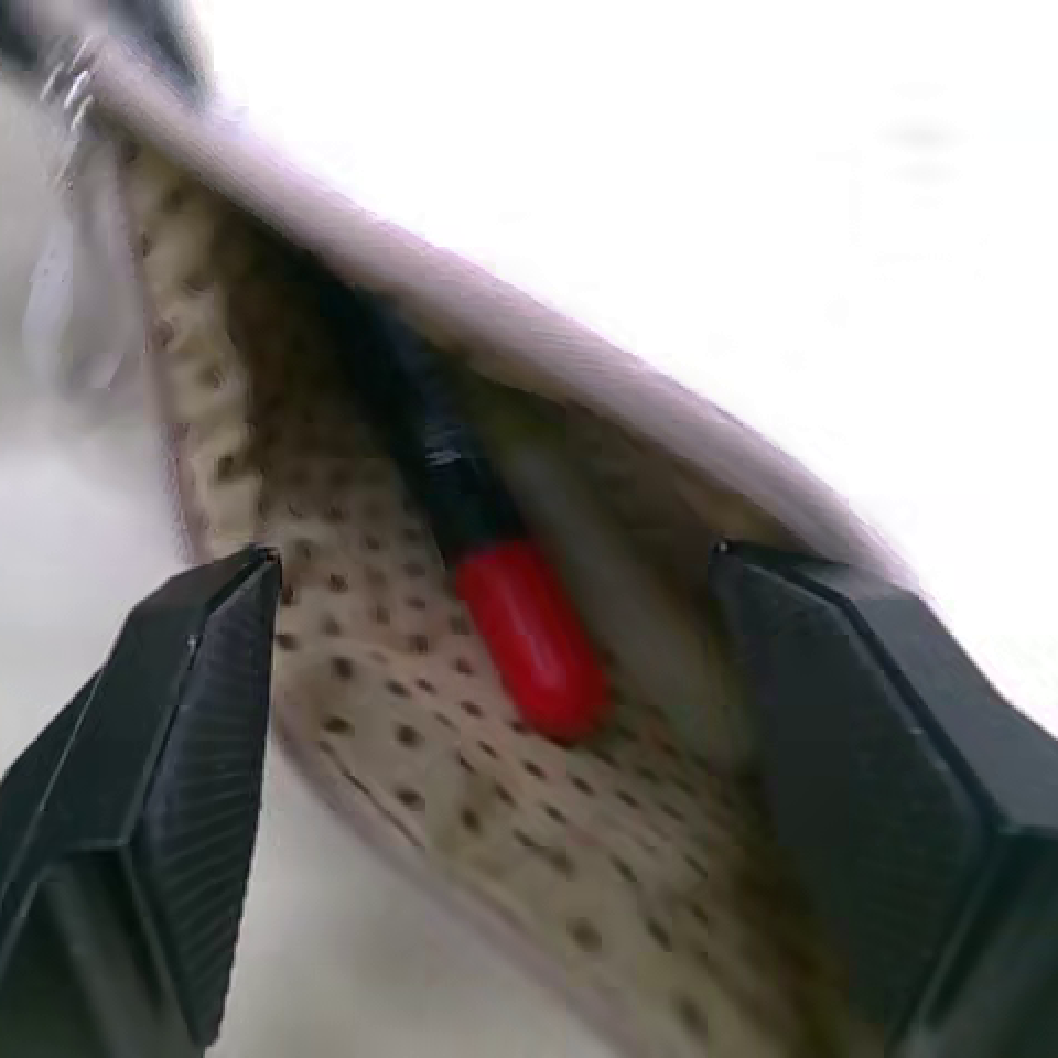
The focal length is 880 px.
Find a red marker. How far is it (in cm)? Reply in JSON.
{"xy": [525, 640], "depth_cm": 14.3}
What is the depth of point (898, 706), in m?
0.064
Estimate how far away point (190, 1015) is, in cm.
6.6
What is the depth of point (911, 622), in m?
0.070
